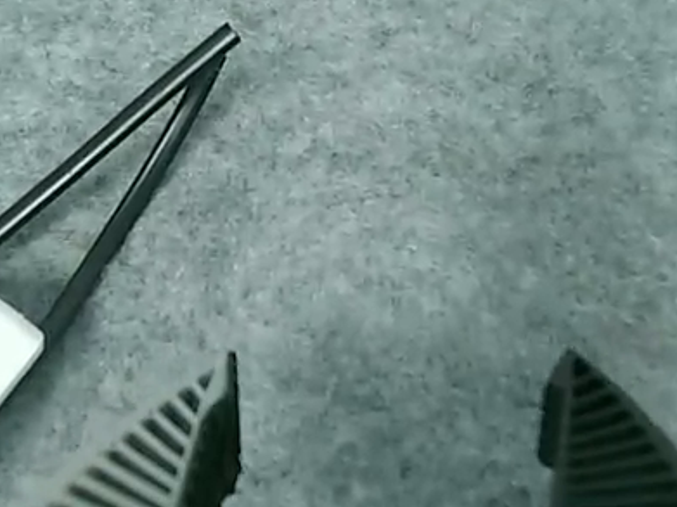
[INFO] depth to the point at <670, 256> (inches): 6.9
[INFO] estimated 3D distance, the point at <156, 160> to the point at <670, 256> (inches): 4.5
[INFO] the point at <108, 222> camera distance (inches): 6.4
